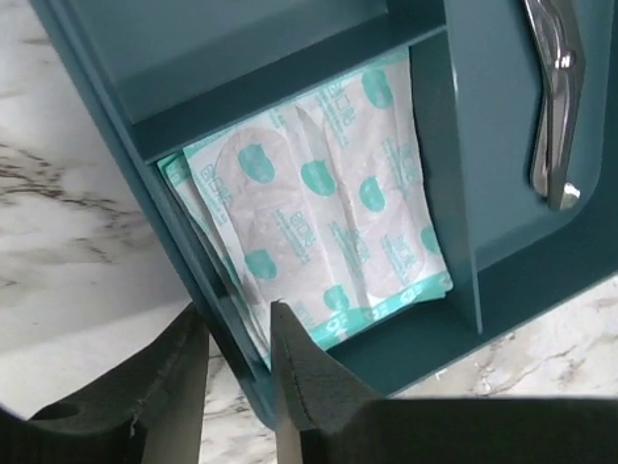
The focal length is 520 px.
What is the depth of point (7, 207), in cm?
12.8
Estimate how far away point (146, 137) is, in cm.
12.0
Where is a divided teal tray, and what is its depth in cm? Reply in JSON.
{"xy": [184, 32], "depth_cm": 12.1}
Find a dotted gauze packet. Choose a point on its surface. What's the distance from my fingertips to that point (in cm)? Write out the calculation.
Where the fingertips would meet: pixel (240, 313), depth ≈ 14.9 cm
Dotted gauze packet: pixel (309, 188), depth ≈ 14.5 cm
Forward = object depth - fingertip depth = 14.5 - 14.9 = -0.4 cm
Right of the fingertips ≈ 2.0 cm
Down from the fingertips ≈ -3.6 cm
Total distance = sqrt(forward^2 + right^2 + down^2) = sqrt((-0.4)^2 + 2.0^2 + (-3.6)^2) = 4.1 cm
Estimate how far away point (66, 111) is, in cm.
12.2
